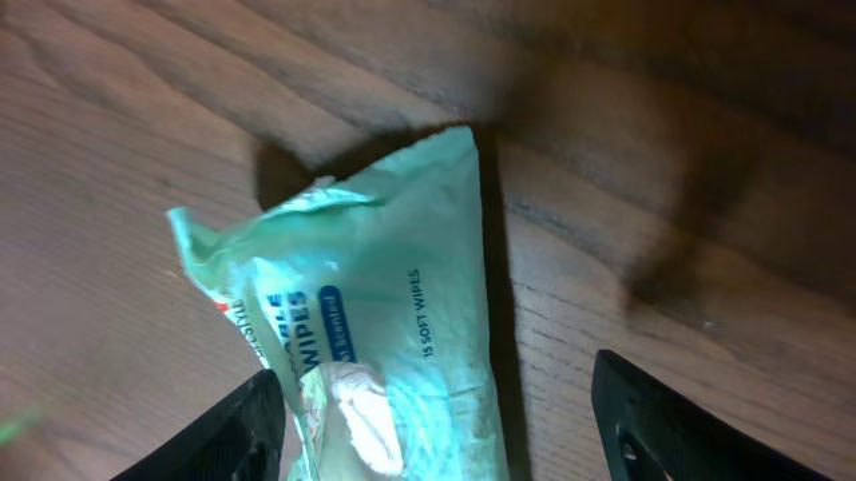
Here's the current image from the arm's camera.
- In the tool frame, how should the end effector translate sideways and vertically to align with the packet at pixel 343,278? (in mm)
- Shift 17 mm to the left and 24 mm up.
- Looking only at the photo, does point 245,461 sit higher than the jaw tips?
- No.
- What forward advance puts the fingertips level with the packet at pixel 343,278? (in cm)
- Still 1.0 cm.
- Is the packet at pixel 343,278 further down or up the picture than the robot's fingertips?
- The packet at pixel 343,278 is further up in the picture.
